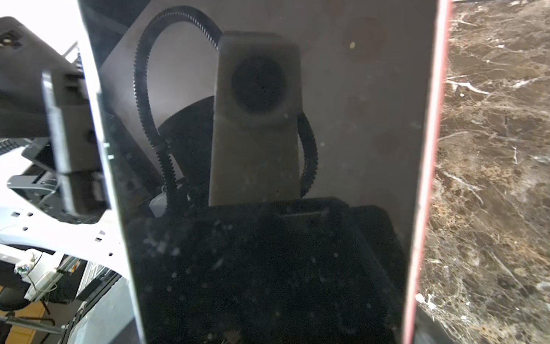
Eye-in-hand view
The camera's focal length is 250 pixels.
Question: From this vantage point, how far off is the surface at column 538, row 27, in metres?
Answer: 0.363 m

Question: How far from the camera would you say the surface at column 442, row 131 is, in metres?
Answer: 0.372 m

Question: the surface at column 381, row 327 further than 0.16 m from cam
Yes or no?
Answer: no

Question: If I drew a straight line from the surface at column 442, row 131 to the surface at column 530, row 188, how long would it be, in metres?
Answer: 0.130 m

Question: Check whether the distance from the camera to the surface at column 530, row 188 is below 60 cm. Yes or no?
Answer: yes

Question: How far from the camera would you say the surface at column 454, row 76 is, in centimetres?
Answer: 41.2 cm

